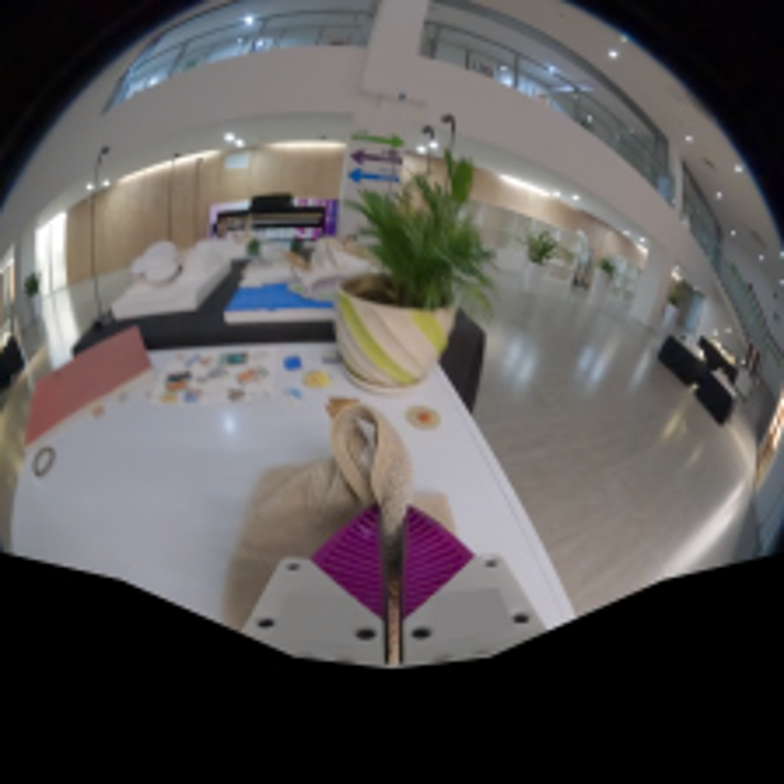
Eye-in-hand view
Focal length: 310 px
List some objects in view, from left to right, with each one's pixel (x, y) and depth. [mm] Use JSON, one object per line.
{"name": "sticker sheet", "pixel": [194, 376], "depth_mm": 437}
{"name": "blue board", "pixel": [267, 295], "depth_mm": 737}
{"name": "yellow sticker", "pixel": [320, 379], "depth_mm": 478}
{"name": "round wooden coaster", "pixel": [425, 418], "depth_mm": 438}
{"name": "potted green plant", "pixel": [428, 257], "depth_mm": 347}
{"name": "black bench", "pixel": [463, 358], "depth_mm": 794}
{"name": "potted green plant", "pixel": [540, 246], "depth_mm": 4070}
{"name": "potted green plant", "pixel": [603, 271], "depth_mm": 4719}

